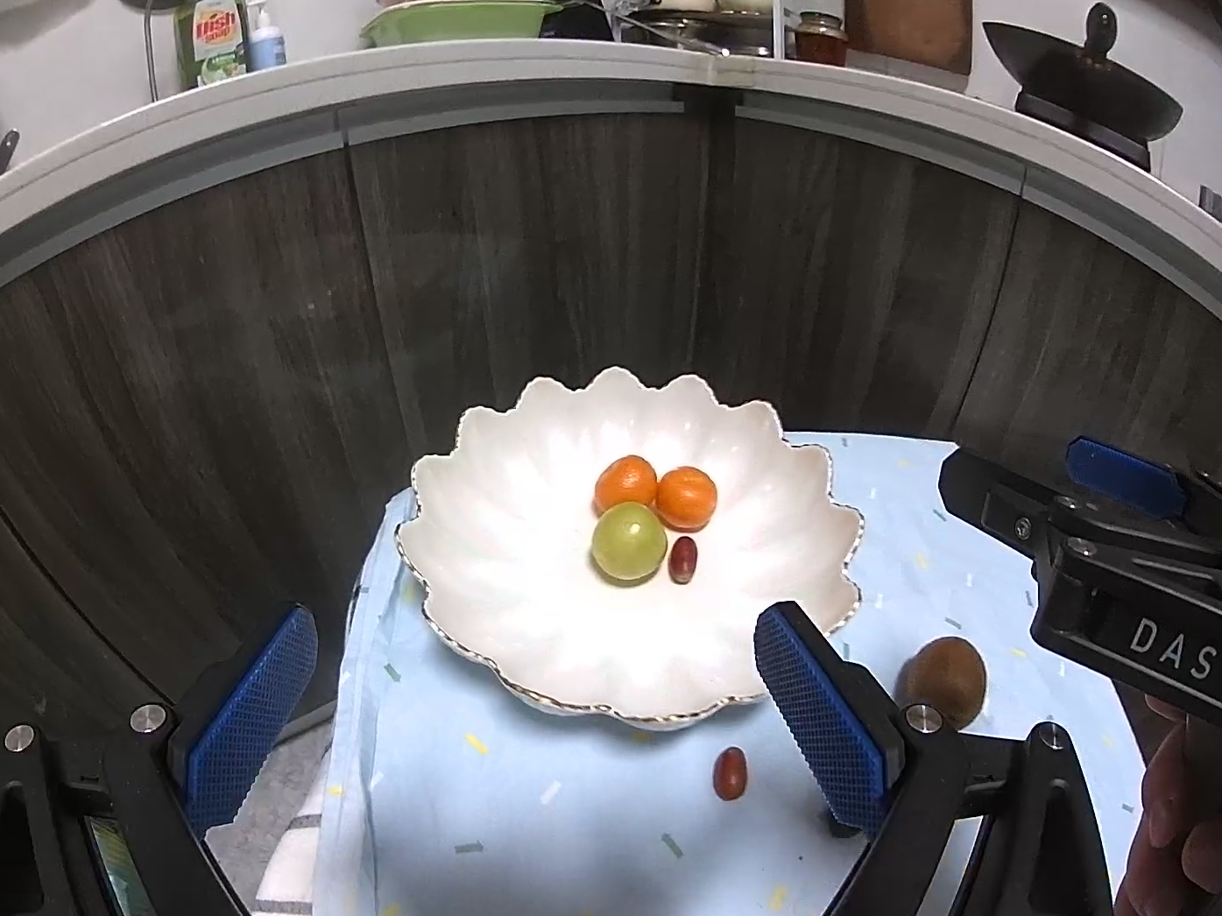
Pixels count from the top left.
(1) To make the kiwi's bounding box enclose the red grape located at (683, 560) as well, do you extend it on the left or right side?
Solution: Left.
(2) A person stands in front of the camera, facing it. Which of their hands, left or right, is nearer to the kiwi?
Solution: Left.
